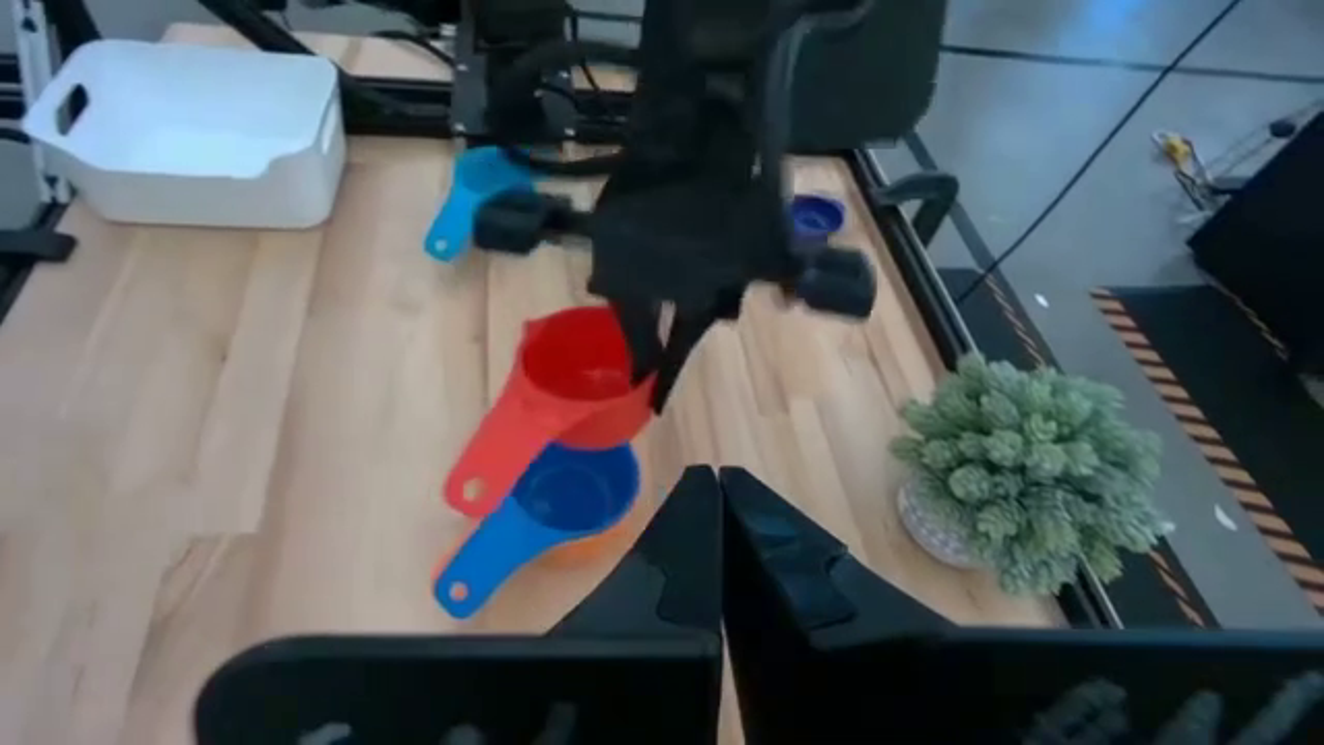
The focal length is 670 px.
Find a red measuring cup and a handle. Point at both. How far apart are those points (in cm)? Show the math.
Red measuring cup: at (563, 373), depth ≈ 32.1 cm
Handle: at (512, 539), depth ≈ 37.5 cm
Offset in the image plane ≈ 9.9 cm
Depth offset = 37.5 - 32.1 = 5.4 cm
Straight-line distance = √(offset in the image plane² + depth offset²) = √(9.9² + 5.4²) = 11.3 cm
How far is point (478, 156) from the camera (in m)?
0.595
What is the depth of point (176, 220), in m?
0.542
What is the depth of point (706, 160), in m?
0.252
